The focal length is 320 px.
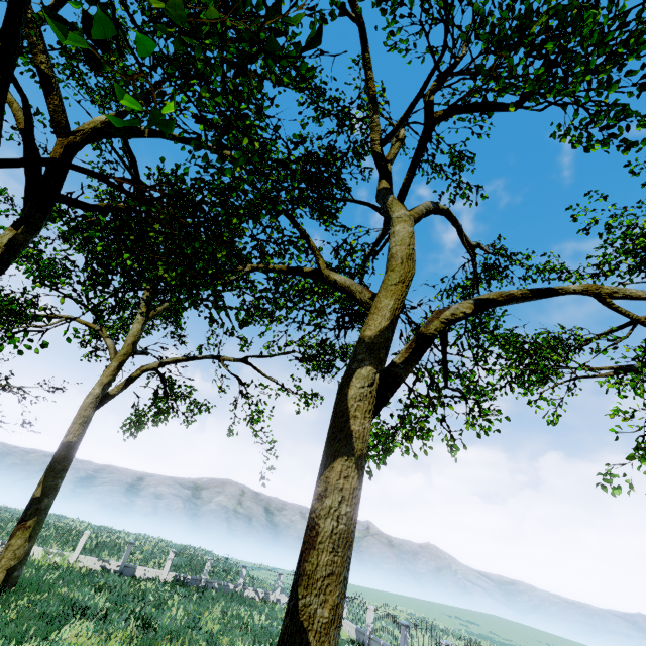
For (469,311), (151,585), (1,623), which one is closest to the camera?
(469,311)

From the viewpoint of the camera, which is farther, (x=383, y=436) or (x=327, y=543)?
(x=383, y=436)

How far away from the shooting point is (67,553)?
21297mm

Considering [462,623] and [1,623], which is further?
[462,623]

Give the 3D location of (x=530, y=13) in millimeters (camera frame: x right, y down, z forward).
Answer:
(4897, -7303, 7625)

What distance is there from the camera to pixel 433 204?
424 inches

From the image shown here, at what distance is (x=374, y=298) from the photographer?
718cm

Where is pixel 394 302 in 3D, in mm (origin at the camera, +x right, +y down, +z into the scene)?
(1485, -432, 6738)

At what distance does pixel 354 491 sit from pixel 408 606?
208 feet

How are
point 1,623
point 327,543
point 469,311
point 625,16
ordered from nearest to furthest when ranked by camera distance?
point 327,543
point 469,311
point 625,16
point 1,623

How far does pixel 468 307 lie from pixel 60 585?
24.6 meters

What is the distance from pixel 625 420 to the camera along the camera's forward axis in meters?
12.0

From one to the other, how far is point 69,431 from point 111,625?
9597 mm

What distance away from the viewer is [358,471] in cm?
515

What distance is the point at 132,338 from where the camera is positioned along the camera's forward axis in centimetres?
2161

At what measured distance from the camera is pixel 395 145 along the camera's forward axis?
1216cm

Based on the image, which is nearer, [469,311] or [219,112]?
[469,311]

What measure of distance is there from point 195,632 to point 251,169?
2096 cm

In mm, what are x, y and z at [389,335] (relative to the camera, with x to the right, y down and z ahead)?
(1314, 251, 6418)

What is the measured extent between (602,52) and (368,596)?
65832mm

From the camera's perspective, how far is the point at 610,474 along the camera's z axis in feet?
28.8

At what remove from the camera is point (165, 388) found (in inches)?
968

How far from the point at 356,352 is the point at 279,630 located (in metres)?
20.7
